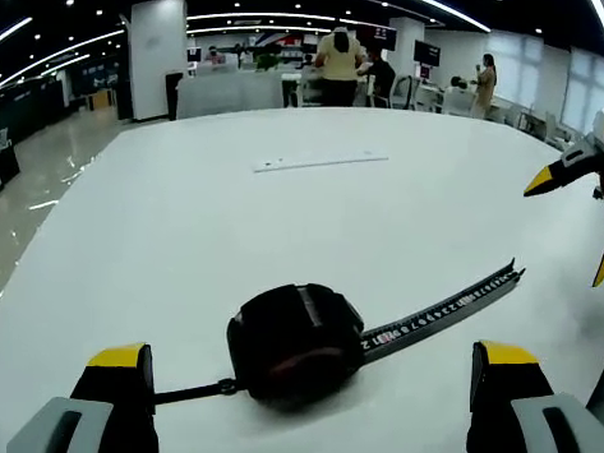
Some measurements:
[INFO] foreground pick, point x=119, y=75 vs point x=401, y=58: point x=119, y=75
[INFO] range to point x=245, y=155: 57.2 centimetres
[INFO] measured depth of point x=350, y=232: 34.3 centimetres
